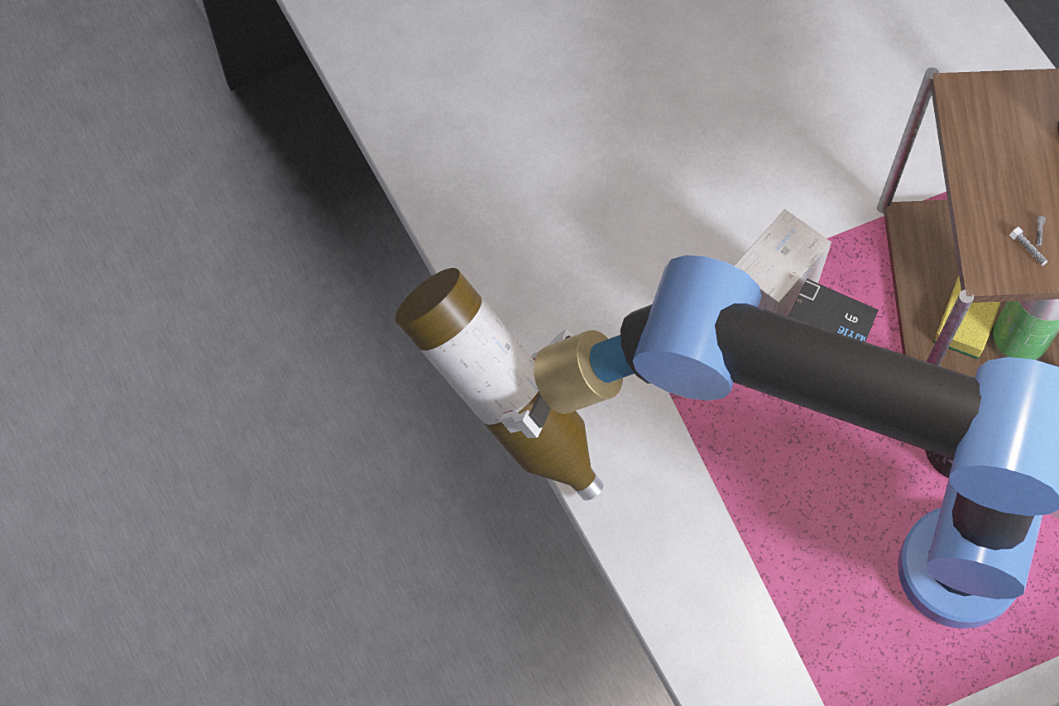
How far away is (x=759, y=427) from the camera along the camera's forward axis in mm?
2112

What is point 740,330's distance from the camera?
1.785 metres

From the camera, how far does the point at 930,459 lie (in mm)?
2081

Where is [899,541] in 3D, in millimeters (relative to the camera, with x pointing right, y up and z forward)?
(423, -215, 2055)

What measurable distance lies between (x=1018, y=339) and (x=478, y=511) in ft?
3.870

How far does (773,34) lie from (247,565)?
1.270 metres

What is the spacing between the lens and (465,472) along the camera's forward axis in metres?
3.041

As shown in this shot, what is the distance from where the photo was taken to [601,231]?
2.217 m

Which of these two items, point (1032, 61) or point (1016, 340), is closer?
point (1016, 340)

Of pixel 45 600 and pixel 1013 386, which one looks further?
pixel 45 600

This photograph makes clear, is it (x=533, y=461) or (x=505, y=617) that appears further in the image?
(x=505, y=617)

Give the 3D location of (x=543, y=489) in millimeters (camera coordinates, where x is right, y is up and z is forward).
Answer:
(24, -230, 3028)

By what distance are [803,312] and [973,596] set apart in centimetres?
36.7

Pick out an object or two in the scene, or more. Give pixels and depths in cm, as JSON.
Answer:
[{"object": "bolt", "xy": [1027, 245], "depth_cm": 185.1}]

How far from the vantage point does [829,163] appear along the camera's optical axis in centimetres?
225.4

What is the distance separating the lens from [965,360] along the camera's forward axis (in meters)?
2.128

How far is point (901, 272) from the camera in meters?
2.175

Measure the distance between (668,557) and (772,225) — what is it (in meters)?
0.396
